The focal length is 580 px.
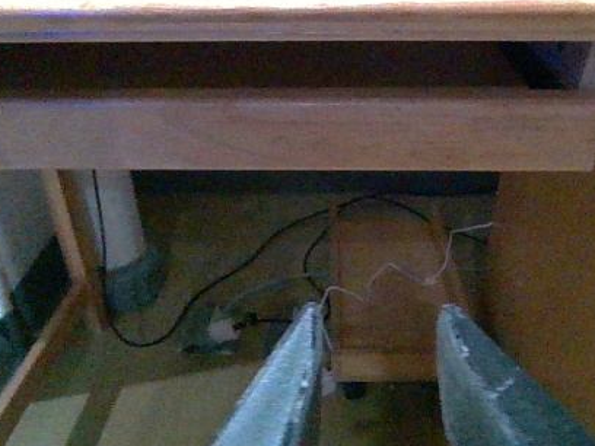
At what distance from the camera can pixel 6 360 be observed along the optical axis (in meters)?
1.10

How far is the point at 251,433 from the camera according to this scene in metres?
0.07

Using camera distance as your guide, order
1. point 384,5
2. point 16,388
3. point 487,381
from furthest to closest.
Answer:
point 16,388
point 384,5
point 487,381

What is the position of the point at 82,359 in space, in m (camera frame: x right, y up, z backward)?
(-0.417, -0.264, -1.161)

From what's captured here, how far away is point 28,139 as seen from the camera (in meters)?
0.37

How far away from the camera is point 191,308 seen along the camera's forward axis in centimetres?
127.7

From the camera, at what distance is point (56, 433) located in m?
1.02

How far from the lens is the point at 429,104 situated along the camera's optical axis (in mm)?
336

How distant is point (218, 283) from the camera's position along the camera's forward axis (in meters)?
1.34

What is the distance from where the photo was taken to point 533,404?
0.239 ft

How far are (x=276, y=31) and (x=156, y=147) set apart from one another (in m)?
0.11

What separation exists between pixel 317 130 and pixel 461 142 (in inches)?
3.45

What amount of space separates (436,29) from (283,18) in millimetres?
86

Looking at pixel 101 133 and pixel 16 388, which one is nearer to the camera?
pixel 101 133

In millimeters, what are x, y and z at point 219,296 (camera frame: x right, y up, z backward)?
(-171, -162, -1305)

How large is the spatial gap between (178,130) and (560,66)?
24.7 centimetres

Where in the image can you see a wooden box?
(385, 292)

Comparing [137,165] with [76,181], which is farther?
[76,181]
